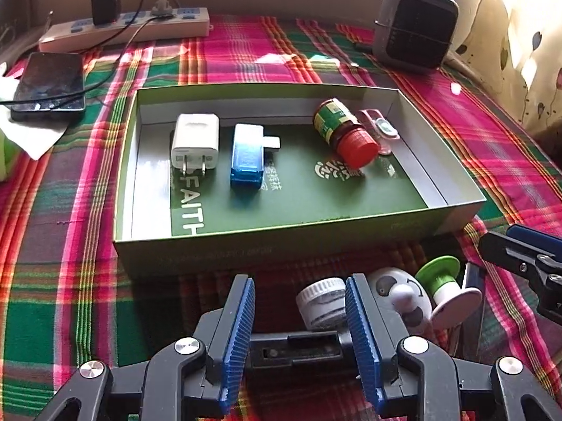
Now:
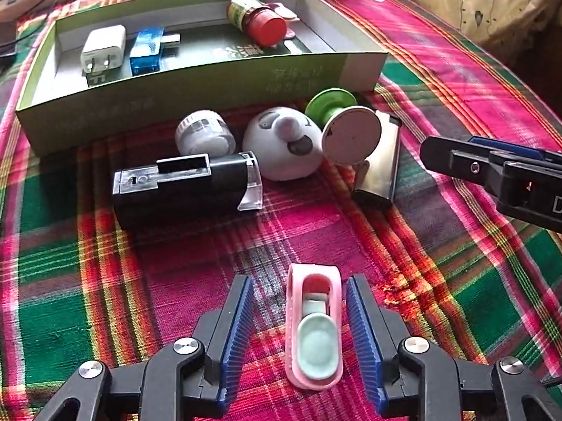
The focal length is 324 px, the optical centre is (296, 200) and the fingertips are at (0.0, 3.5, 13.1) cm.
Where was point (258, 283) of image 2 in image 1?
out of view
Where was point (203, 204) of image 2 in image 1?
[327, 375]
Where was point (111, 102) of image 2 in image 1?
[226, 247]
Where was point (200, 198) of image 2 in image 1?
[326, 372]
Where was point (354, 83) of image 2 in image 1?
[450, 227]
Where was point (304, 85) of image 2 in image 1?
[409, 231]
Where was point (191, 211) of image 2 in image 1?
[313, 378]
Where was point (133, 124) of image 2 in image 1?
[242, 264]
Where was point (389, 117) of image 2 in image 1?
[478, 271]
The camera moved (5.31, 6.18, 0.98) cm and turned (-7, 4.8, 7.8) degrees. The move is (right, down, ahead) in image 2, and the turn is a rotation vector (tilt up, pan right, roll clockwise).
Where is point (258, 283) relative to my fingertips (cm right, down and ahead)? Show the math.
Match in image 1: out of view, so can't triangulate
Depth by eye ~ 13.1 cm
Right of the camera ~ -1.6 cm
Down from the camera ~ 3.5 cm
Offset = (right, down, depth) - fingertips = (-1.6, 3.5, 13.1) - (0.0, 3.5, 13.1) = (-1.6, 0.0, 0.0) cm
Would the fingertips close on that exact spot? yes
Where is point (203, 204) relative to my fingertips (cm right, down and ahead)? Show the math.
Match in image 1: (327, 375)
Lens distortion: too large to triangulate
Depth by eye ~ 13.5 cm
Right of the camera = (x - centre x) * depth / focal length = (203 - 296) * 13.5 / 324 = -3.9 cm
Down from the camera = (y - centre y) * depth / focal length = (204 - 200) * 13.5 / 324 = 0.2 cm
Offset = (right, down, depth) - fingertips = (-3.9, 0.2, 13.5) - (0.0, 3.5, 13.1) = (-3.9, -3.3, 0.4) cm
Would the fingertips close on that exact spot? no
